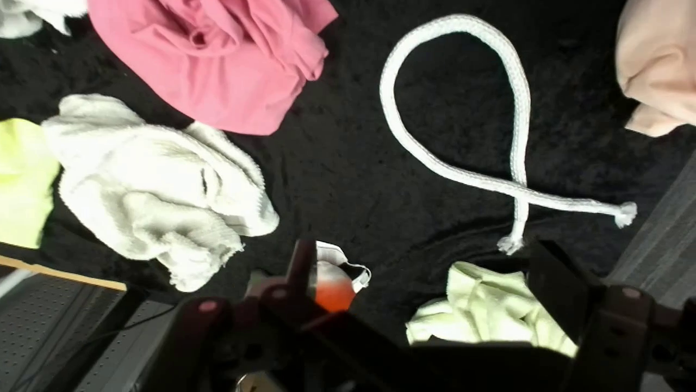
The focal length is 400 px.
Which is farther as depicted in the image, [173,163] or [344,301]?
[344,301]

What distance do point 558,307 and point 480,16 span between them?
0.284 m

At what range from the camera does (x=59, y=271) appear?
604 mm

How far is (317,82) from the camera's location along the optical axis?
0.397 m

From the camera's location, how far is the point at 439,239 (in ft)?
1.570

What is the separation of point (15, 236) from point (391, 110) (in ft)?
1.780

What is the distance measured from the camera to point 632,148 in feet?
1.252

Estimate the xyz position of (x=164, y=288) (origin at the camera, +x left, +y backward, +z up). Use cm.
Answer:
(27.2, -58.6, -13.2)

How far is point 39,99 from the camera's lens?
1.498 ft

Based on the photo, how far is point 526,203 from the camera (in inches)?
16.75

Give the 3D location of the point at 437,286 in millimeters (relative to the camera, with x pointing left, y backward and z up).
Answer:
(-115, -520, -114)

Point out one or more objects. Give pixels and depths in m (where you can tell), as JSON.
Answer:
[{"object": "pale green cloth", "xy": [489, 305], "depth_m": 0.449}, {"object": "looped white rope", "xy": [519, 98]}, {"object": "peach cloth", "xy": [658, 60], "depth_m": 0.296}]

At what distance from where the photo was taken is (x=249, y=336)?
0.364 feet

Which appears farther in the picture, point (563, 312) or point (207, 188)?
point (207, 188)

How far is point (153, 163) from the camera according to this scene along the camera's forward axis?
0.444 m

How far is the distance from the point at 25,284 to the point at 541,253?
150.4cm

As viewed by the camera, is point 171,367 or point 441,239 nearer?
point 171,367

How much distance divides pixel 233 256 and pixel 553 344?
1.336 feet
